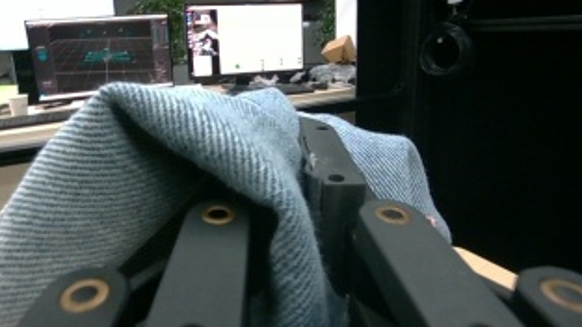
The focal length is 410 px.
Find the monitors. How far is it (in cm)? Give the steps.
Location: (244, 41)
Endpoints: (186, 43), (301, 36)
Size in pixels = sqrt((301 - 186)**2 + (43 - 36)**2) = 115 px
Real size ~ 58.0 cm
Depth = focal length * real size / size in pixels = 410 * 58.0 / 115 = 206.8 cm
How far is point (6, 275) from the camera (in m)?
0.073
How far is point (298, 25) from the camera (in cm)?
203.6
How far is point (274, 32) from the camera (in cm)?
201.3
